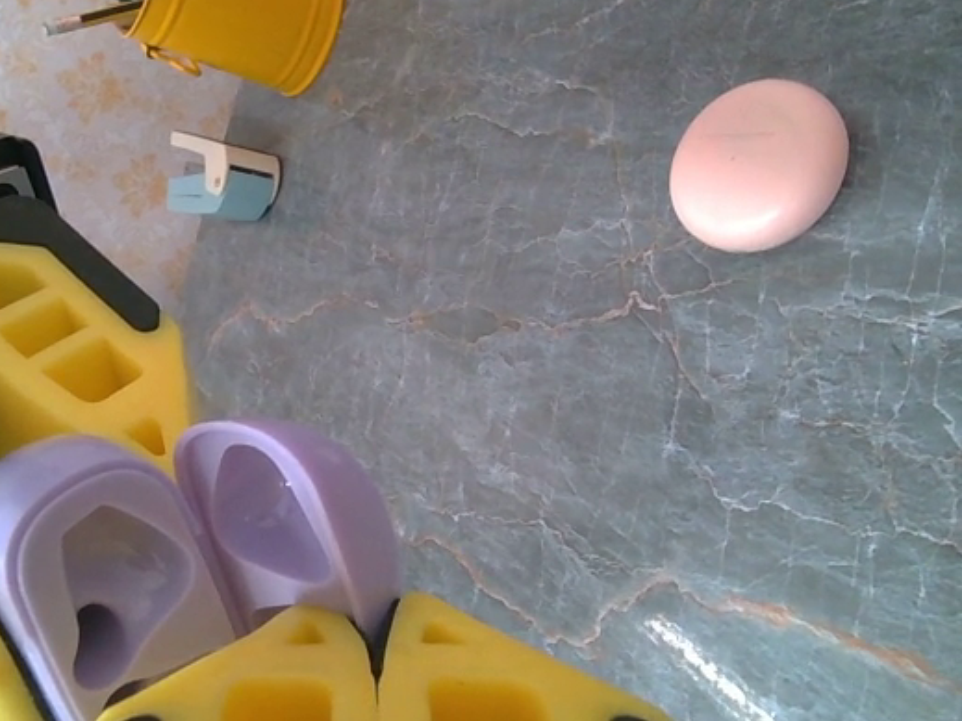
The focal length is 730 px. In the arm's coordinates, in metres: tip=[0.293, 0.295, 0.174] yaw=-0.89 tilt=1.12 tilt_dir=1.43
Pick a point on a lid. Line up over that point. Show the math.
Lid: pixel (280, 521)
Going straight down, the gripper lands at: (897, 596)
Error right in the picture: about 0.004 m
Error up in the picture: about 0.014 m
Picture right, in the arm's axes = (cos(yaw), sin(yaw)) = (cos(-0.89), sin(-0.89)) = (0.629, -0.777)
Picture up, in the arm's axes = (-sin(yaw), cos(yaw)) = (0.777, 0.629)
Move = error right * picture right + error up * picture up = 0.004 * (0.629, -0.777) + 0.014 * (0.777, 0.629) = (0.013, 0.006) m
Goal = tip + move = (0.293, 0.295) + (0.013, 0.006) = (0.306, 0.301) m
Distance to move = sqrt(0.013^2 + 0.006^2) = 0.014 m
Lined up to begin with (within 0.02 m)? 0.014 < 0.02, so yes
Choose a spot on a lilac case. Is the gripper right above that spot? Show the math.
Lilac case: pixel (108, 582)
Going straight down, the gripper lands at: (897, 596)
Error right in the picture: about -0.008 m
Error up in the picture: about 0.006 m
Picture right, in the arm's axes = (cos(yaw), sin(yaw)) = (cos(-0.89), sin(-0.89)) = (0.629, -0.777)
Picture up, in the arm's axes = (-sin(yaw), cos(yaw)) = (0.777, 0.629)
Move = error right * picture right + error up * picture up = -0.008 * (0.629, -0.777) + 0.006 * (0.777, 0.629) = (0.000, 0.010) m
Goal = tip + move = (0.293, 0.295) + (0.000, 0.010) = (0.293, 0.305) m
Distance to move = sqrt(0.000^2 + 0.010^2) = 0.010 m
Lined up (within 0.02 m)? 0.010 < 0.02, so yes
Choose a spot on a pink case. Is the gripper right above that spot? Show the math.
Pink case: pixel (759, 164)
Going straight down, the gripper lands at: (897, 596)
Error right in the picture: about -0.006 m
Error up in the picture: about 0.115 m
Picture right, in the arm's axes = (cos(yaw), sin(yaw)) = (cos(-0.89), sin(-0.89)) = (0.629, -0.777)
Picture up, in the arm's axes = (-sin(yaw), cos(yaw)) = (0.777, 0.629)
Move = error right * picture right + error up * picture up = -0.006 * (0.629, -0.777) + 0.115 * (0.777, 0.629) = (0.086, 0.077) m
Goal = tip + move = (0.293, 0.295) + (0.086, 0.077) = (0.379, 0.372) m
Distance to move = sqrt(0.086^2 + 0.077^2) = 0.115 m
Lined up (within 0.02 m)? 0.115 >= 0.02, so no
